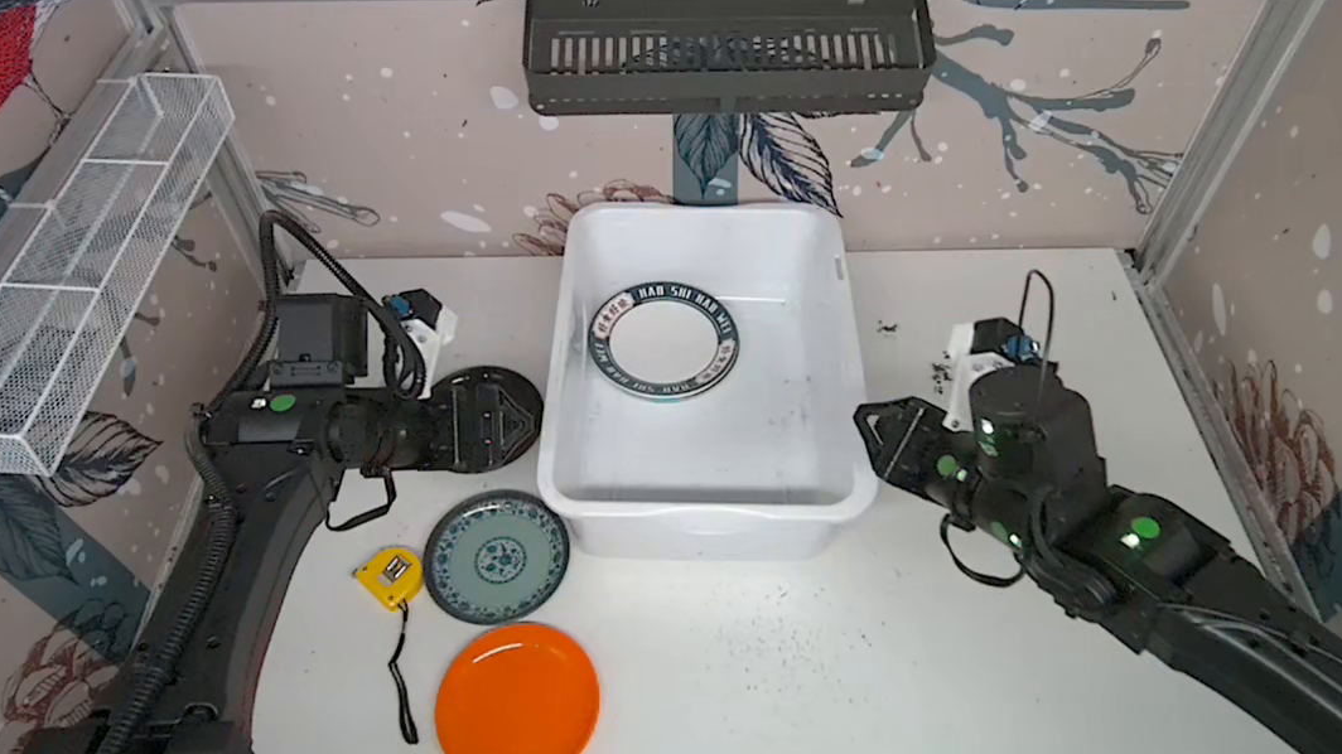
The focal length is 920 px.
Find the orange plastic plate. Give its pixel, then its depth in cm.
(516, 707), 84.8 cm
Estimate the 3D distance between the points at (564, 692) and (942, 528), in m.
0.403
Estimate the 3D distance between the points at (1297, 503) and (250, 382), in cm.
103.9
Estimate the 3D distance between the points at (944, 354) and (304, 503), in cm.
81.5
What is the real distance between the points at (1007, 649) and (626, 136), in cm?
71.5
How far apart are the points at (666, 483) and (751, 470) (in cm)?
9.5
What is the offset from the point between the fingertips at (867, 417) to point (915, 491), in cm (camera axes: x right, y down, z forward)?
1.6, 4.7, -9.1
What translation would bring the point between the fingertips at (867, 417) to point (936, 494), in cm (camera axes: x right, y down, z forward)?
3.1, 5.0, -9.3
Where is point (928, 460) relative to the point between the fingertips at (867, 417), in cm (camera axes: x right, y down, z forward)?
2.2, 2.3, -10.6
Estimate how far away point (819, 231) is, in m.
1.081
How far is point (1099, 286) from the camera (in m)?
1.213
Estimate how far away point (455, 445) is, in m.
0.717
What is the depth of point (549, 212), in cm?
122.2
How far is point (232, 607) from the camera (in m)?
0.473
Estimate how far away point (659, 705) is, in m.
0.860
